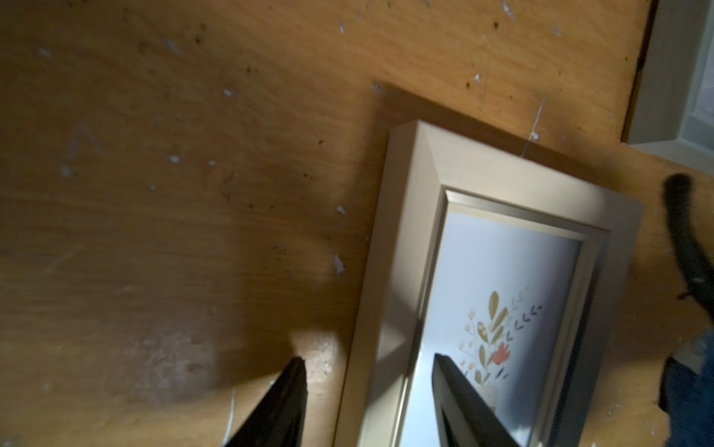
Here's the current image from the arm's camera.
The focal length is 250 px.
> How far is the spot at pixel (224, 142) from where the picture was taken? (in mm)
83
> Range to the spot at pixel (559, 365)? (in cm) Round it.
14
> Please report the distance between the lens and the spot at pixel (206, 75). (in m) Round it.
0.08
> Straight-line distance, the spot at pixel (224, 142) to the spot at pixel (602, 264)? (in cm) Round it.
18
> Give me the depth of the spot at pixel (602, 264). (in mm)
131
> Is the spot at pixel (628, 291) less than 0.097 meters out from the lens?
no
